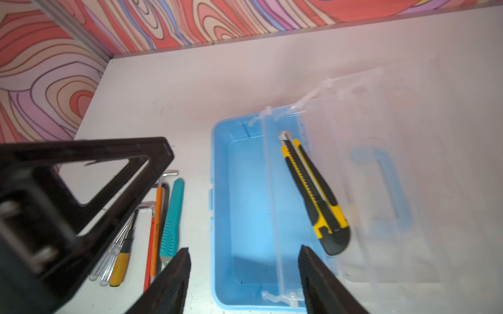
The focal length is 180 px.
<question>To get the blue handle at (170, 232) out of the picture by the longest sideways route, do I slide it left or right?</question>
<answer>right</answer>
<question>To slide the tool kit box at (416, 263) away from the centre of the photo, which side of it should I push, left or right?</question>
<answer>left</answer>
